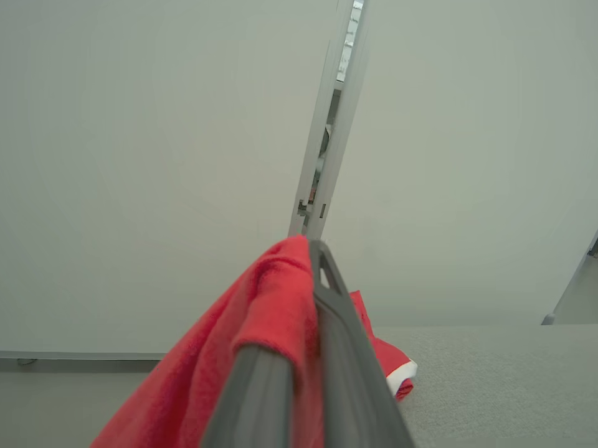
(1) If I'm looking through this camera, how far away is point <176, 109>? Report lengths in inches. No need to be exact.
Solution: 22in
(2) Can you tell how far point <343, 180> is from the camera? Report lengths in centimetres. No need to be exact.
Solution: 70cm
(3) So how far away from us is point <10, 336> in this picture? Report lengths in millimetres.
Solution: 620mm
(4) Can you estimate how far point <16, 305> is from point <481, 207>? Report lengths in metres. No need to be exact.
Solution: 1.11m
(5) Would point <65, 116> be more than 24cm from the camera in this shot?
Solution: yes
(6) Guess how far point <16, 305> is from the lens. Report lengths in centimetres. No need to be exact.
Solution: 60cm
